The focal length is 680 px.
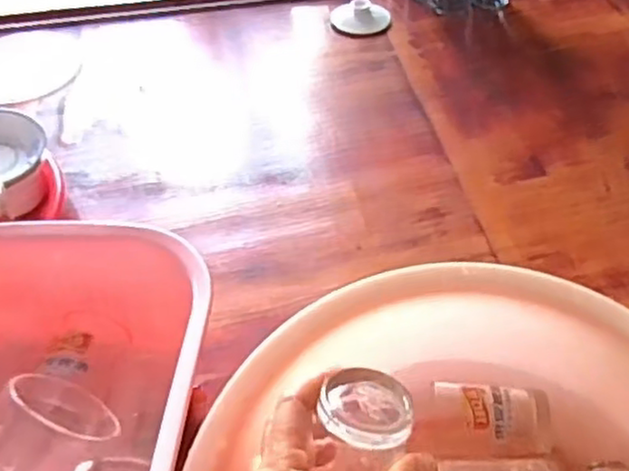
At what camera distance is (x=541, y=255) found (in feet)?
1.99

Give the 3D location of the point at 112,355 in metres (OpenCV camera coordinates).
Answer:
(-0.145, 0.086, 0.531)

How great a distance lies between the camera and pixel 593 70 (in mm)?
805

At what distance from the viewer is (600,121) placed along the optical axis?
0.73m

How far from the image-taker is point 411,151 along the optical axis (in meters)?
0.71

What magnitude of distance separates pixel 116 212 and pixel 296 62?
0.31m

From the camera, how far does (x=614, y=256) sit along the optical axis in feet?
1.98

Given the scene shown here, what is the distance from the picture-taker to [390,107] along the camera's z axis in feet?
2.50

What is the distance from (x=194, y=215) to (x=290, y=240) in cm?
10.0

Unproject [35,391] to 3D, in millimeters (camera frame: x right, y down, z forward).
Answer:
(-186, 103, 498)

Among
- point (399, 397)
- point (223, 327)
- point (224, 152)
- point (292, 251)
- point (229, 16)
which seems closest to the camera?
point (399, 397)

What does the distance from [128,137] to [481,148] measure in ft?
1.30

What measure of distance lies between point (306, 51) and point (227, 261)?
34.6 cm

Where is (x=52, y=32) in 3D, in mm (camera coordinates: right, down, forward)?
(-357, -280, 957)

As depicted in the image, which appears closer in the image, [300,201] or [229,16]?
[300,201]

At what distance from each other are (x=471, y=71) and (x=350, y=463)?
551 mm

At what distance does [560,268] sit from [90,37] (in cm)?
68.8

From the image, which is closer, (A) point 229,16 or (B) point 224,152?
(B) point 224,152

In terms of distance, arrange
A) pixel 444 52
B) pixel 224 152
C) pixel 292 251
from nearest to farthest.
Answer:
pixel 292 251 → pixel 224 152 → pixel 444 52

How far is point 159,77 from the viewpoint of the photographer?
85.7 cm

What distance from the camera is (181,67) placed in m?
0.87

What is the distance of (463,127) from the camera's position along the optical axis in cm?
73.5

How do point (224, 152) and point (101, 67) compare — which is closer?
point (224, 152)
